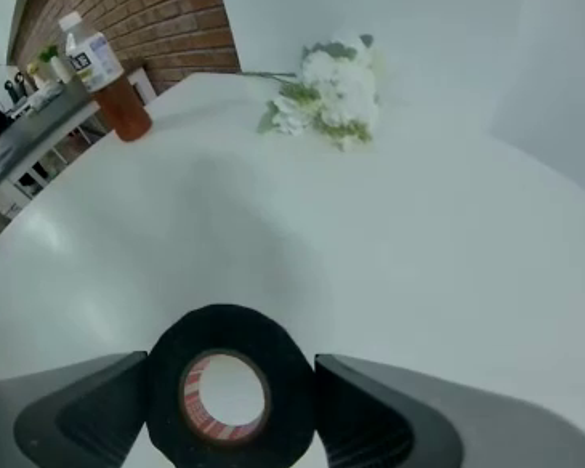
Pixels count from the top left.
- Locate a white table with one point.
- [444, 233]
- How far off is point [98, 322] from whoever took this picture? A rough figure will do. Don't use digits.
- Eighteen centimetres
